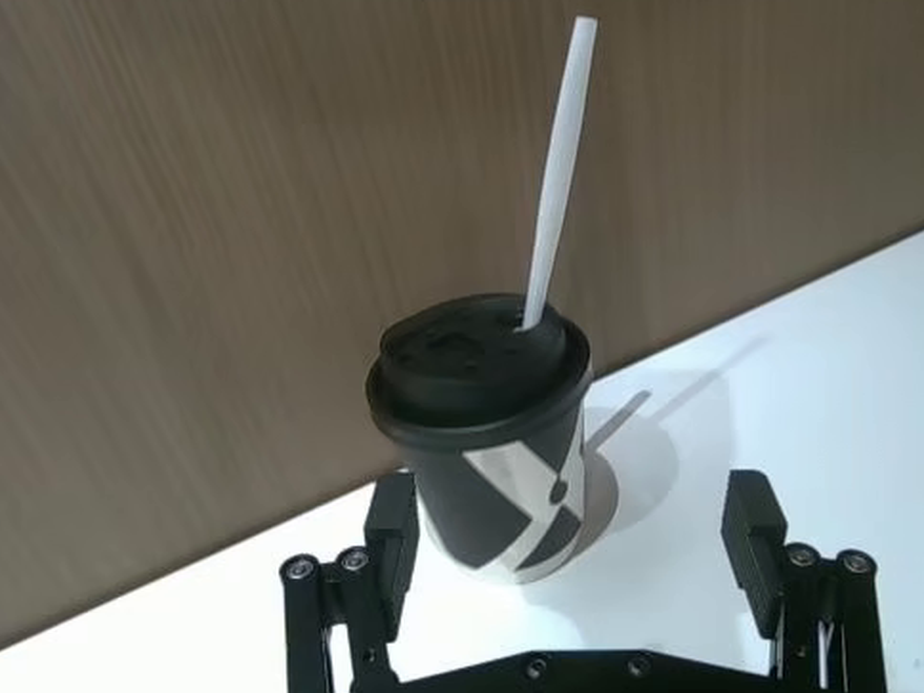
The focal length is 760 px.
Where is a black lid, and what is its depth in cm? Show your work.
Position in the image: (455, 367)
Endpoints: (369, 381), (568, 342)
Apparent size = sqrt((568 - 369)^2 + (381 - 342)^2) = 203 px
Actual size ≈ 7.6 cm
Distance = focal length * actual size / apparent size = 760 * 7.6 / 203 = 28.5 cm
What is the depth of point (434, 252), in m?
0.353
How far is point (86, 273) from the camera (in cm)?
28.7
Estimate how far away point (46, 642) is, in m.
0.333
